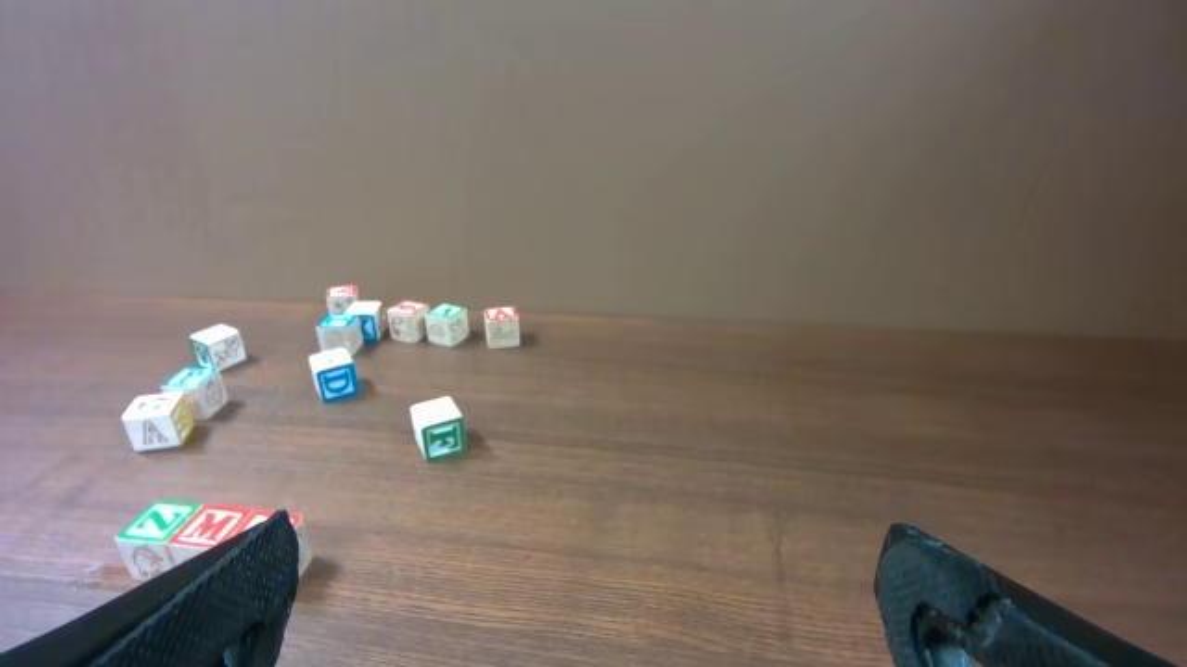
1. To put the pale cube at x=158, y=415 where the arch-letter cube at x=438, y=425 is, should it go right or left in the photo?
right
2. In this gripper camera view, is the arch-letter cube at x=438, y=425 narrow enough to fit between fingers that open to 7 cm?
yes
